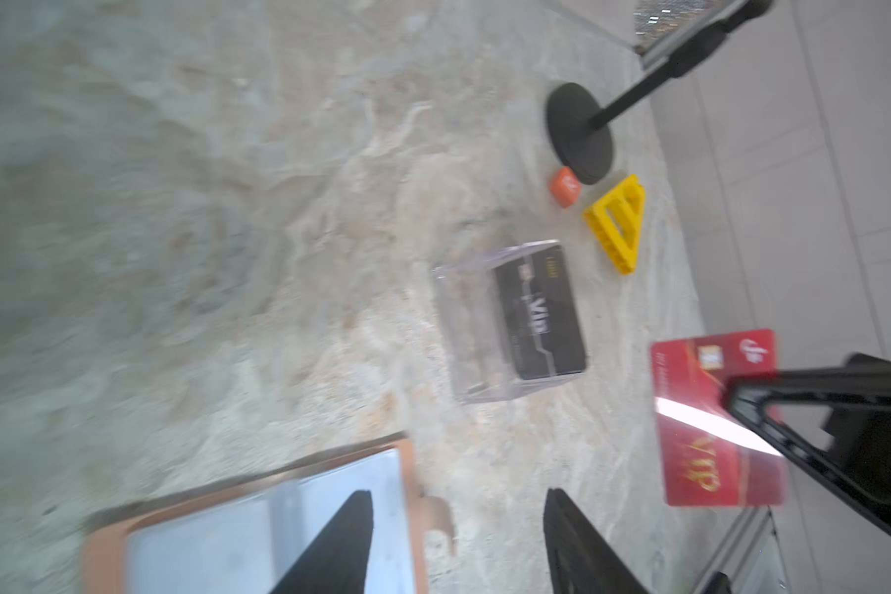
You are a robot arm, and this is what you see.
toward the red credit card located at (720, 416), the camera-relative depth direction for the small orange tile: closer
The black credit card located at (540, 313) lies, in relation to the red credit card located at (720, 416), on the left side of it in the image.
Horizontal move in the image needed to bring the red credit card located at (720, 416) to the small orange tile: left.
